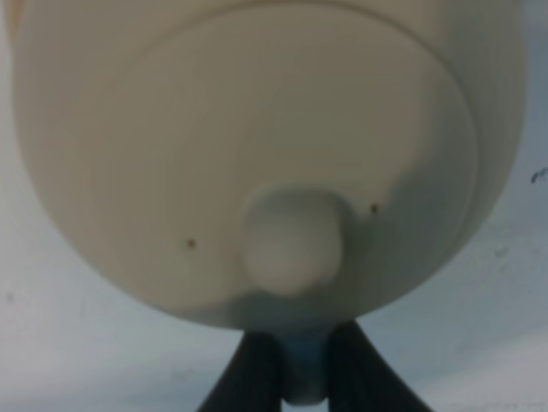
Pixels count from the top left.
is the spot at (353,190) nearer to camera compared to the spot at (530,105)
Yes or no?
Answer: Yes
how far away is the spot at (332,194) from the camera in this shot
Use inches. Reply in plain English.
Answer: The spot at (332,194) lies at roughly 3.6 inches from the camera.
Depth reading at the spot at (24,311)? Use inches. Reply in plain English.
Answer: Relative to the camera, the spot at (24,311) sits at a depth of 7.6 inches.
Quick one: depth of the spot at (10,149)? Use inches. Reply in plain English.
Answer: The image puts the spot at (10,149) at a depth of 6.0 inches.
